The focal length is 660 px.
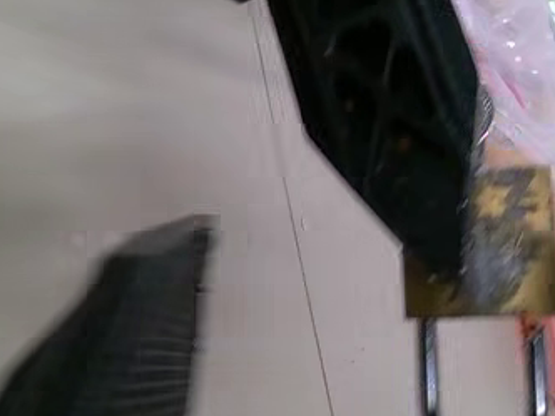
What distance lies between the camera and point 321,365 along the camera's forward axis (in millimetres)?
295

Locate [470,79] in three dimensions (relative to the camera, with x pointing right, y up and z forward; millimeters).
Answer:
(29, 20, 100)

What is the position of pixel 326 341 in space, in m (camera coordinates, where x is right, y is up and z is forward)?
(0.023, -0.061, 0.304)

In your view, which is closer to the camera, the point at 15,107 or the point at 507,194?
the point at 507,194

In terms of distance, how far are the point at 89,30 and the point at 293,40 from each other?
18.9 centimetres

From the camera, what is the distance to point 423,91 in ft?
0.31

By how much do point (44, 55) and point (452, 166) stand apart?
189mm

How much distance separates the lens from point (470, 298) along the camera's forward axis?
10.7cm

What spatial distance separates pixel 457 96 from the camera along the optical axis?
0.10 metres

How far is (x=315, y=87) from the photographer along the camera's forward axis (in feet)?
0.32

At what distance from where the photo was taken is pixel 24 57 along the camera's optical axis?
237 mm

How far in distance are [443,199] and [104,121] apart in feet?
0.59

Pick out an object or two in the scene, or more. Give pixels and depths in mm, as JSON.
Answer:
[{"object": "padlock", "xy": [483, 244], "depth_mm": 108}]

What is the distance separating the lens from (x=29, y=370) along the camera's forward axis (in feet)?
0.22

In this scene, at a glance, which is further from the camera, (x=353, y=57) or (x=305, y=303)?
(x=305, y=303)

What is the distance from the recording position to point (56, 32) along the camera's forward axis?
252mm

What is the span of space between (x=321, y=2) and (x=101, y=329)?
2.21 inches

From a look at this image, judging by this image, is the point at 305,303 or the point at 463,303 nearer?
the point at 463,303
